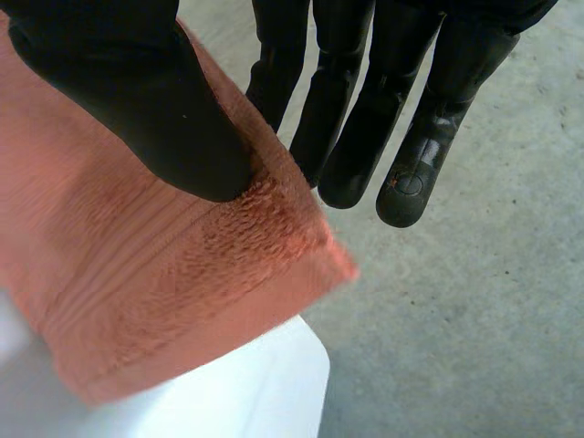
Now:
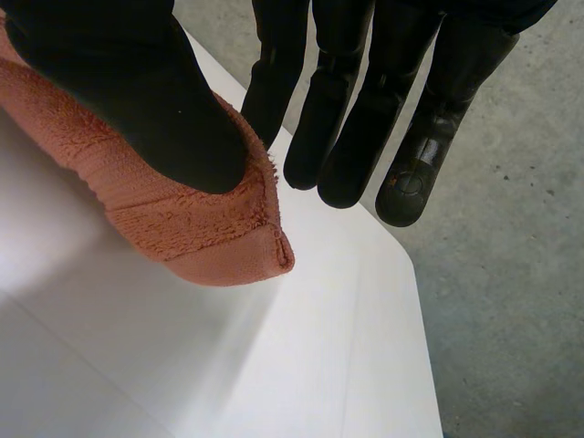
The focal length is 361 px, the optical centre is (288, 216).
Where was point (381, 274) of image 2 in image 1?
[288, 382]
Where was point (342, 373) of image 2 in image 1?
out of view
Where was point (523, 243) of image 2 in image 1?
[424, 358]
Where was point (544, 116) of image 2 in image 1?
[442, 259]
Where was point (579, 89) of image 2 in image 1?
[468, 244]
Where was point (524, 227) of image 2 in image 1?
[425, 345]
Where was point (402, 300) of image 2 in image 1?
[303, 408]
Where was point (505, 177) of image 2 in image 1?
[412, 302]
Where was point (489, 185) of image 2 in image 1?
[399, 307]
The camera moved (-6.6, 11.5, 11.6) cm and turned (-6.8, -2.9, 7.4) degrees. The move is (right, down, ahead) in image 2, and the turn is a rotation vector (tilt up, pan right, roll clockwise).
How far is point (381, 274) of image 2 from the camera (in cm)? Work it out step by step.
Same point in image 1: (288, 382)
Lens distortion: small
Without the rotation = (288, 382) rotated by (6.8, 2.9, -7.4) degrees = (324, 331)
Parallax in x = 324 - 381 = -57 px
Pixels from centre = 324 - 288 = 36 px
Depth = (focal length * move right - pixels from centre * move ahead) / parallax = (361 * (-6.6) - 36 * 11.6) / (-57) = (-2382.6 - 417.6) / (-57) = -2800.2 / (-57) = 49.1 cm
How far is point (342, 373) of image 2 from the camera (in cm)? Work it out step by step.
Same point in image 1: out of view, so can't triangulate
Estimated depth ≈ 27.8 cm
